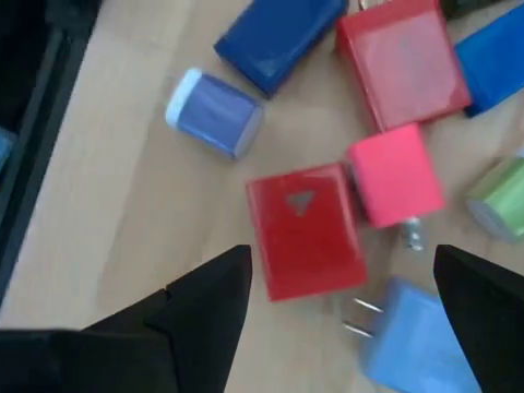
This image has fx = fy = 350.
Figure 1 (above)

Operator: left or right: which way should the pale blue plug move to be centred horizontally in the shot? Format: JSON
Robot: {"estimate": "left"}
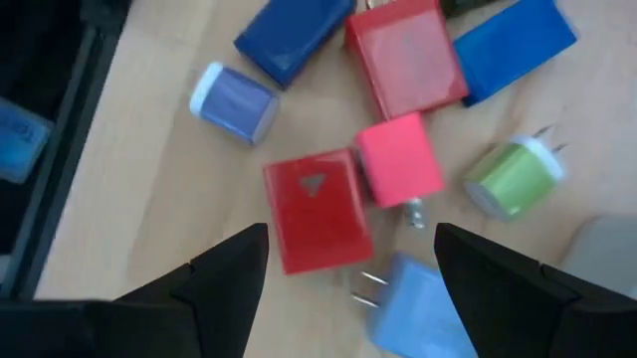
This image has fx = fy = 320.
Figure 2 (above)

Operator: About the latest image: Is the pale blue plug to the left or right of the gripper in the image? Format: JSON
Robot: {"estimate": "right"}
